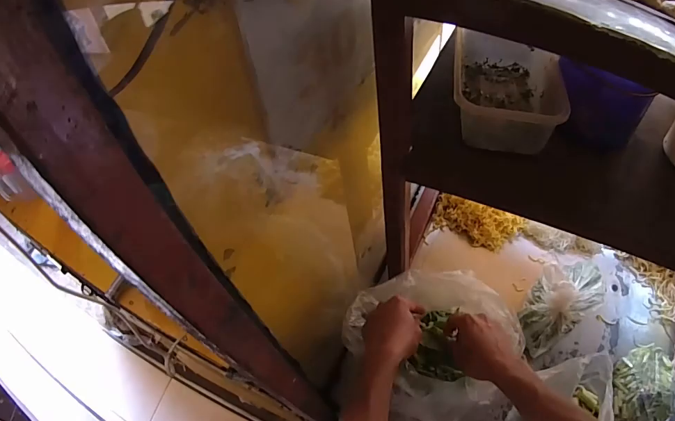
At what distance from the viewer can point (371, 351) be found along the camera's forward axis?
0.492 metres

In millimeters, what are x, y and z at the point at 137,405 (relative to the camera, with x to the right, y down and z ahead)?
(-806, 714, 1408)

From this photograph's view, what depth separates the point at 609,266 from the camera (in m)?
0.648

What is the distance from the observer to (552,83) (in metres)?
0.420

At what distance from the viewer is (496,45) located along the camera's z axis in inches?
20.20

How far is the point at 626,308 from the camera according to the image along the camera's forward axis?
0.598 meters

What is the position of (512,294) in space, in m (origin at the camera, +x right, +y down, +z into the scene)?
(0.282, 0.134, 0.645)

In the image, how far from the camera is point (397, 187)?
48.6cm

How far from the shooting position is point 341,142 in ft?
1.575

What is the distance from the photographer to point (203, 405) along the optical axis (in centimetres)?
138.2

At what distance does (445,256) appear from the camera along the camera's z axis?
708mm
